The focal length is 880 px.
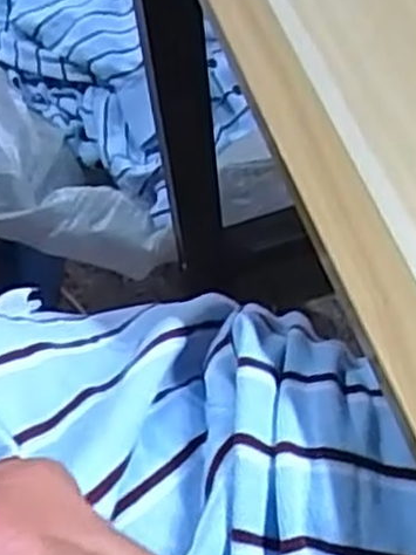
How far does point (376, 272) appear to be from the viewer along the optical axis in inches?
13.02

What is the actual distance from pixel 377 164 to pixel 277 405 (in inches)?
4.11

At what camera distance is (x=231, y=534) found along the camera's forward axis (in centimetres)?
32.3

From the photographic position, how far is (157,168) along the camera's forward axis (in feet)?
3.58

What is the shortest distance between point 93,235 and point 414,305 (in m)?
0.77

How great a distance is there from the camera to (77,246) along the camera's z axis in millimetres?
1061

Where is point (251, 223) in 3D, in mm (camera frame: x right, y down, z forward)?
(53, -67, 1074)

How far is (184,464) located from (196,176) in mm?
621

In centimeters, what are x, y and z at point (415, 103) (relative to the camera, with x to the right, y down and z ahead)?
(8.7, -7.3, 36.7)

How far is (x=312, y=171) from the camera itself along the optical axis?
0.36 m

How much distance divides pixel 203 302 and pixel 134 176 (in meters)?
0.68

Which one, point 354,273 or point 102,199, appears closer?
point 354,273

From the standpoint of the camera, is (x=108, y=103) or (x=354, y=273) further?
(x=108, y=103)

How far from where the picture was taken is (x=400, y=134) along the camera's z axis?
35.8 centimetres

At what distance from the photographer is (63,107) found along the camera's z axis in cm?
118.0

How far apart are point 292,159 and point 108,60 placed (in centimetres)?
81.4

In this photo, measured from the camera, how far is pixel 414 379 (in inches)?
12.24

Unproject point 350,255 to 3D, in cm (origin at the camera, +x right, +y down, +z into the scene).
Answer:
(5.5, -0.9, 33.9)

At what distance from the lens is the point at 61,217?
3.404 feet

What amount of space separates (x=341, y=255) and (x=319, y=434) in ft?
0.23
